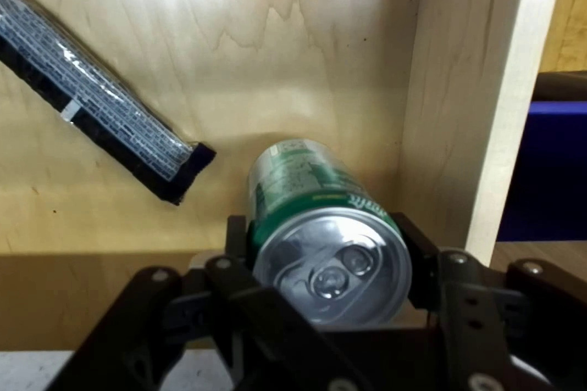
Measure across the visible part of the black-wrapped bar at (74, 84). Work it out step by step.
True span ≈ 3.7 cm
Edges: (55, 108), (97, 57)
Span in the image = √((97 - 55)² + (108 - 57)²) = 66 px
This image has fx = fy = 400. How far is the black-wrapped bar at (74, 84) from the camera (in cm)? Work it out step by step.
Depth = focal length × true span / span in the image = 400 × 3.7 / 66 = 22.4 cm
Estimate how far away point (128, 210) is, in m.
0.270
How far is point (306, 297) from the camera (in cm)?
14.0
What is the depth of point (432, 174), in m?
0.211
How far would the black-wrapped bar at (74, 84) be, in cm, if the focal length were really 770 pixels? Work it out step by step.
Depth = focal length × true span / span in the image = 770 × 3.7 / 66 = 43.2 cm
